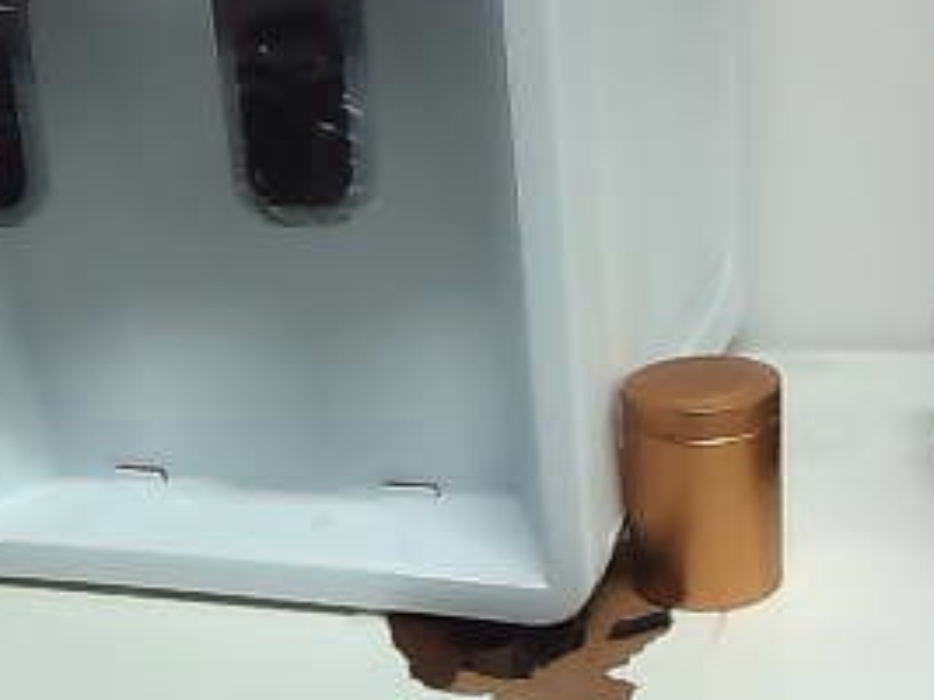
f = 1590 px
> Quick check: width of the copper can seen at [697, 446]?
~4.4 centimeters
